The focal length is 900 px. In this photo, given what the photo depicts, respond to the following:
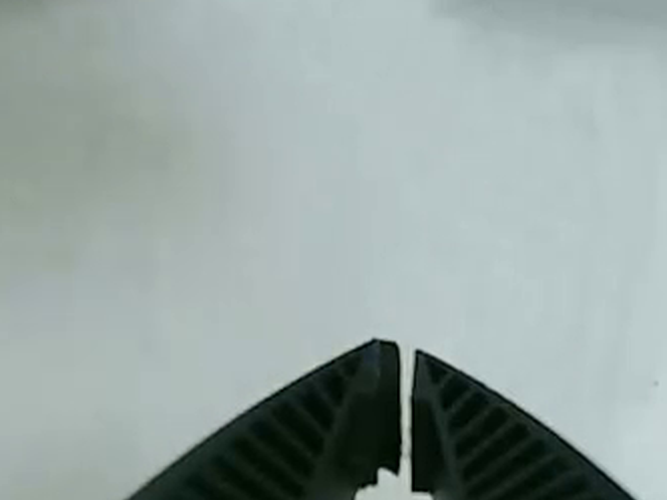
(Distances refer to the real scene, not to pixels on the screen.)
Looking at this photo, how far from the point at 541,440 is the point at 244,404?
0.345ft

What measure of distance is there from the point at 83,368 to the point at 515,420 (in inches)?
4.62

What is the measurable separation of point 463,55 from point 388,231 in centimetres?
4.2

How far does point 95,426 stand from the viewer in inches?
7.98

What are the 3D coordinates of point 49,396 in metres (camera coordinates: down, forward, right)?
(0.031, 0.202, -0.060)

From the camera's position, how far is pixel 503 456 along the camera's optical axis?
0.107 meters

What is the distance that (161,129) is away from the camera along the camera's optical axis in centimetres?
19.9

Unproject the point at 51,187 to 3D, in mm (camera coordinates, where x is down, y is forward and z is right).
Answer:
(-13, 200, -59)

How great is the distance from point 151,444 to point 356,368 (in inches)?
3.52

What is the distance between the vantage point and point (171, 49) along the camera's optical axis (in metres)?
0.198

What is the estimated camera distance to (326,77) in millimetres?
198

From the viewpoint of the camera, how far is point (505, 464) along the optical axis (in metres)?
0.104

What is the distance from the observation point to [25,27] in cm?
19.8

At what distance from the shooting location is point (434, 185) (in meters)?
0.199

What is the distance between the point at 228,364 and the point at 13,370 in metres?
0.044

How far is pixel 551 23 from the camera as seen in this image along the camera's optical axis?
0.196 m

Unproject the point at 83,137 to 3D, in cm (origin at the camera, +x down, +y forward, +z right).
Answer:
(-2.4, 19.9, -5.2)

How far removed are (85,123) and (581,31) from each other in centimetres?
10.9
